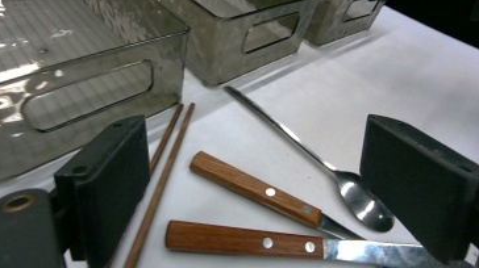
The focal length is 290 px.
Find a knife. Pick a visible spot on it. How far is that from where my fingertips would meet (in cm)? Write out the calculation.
Where the fingertips would meet: at (257, 129), depth ≈ 11.4 cm
Knife: at (208, 166), depth ≈ 20.9 cm
Forward = object depth − fingertip depth = 20.9 − 11.4 = 9.5 cm
Right of the fingertips ≈ -2.7 cm
Down from the fingertips ≈ 3.3 cm
Total distance = √(forward² + right² + down²) = √(9.5² + (-2.7)² + 3.3²) = 10.4 cm
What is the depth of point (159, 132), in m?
0.236
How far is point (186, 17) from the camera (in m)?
0.260
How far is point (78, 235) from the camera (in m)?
0.065
